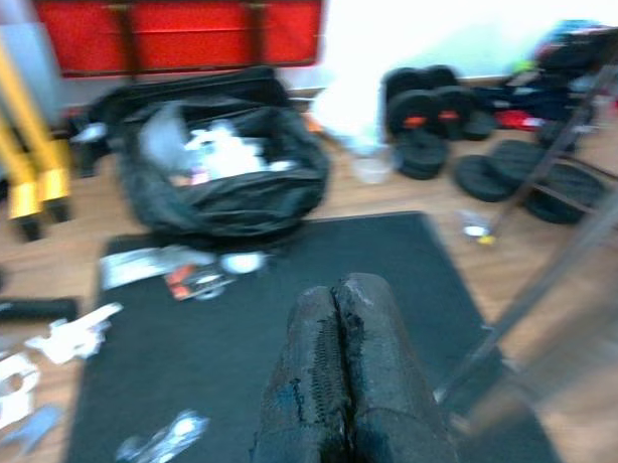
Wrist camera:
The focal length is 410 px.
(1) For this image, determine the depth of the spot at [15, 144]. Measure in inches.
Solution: Roughly 40.6in from the viewpoint.
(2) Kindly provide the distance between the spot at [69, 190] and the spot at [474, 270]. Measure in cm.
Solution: That's roughly 110.2cm.
